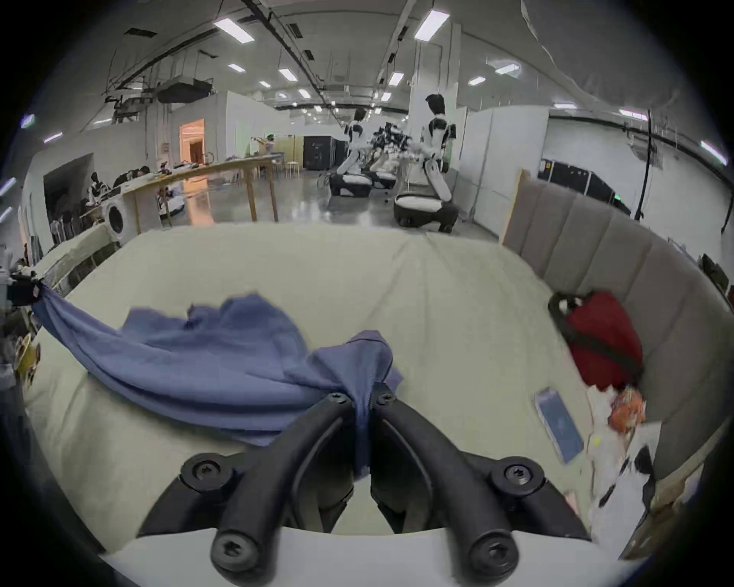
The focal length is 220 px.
[INFO] the spot at pixel x=499, y=171 observed depth: 211 cm
[INFO] the spot at pixel x=245, y=163 ↔ the spot at pixel x=463, y=130 distance: 341 cm
[INFO] the spot at pixel x=338, y=252-to-spot at pixel x=478, y=145 depth gap: 176 cm
[INFO] direct distance the spot at pixel x=527, y=420–the spot at pixel x=499, y=171: 291 cm
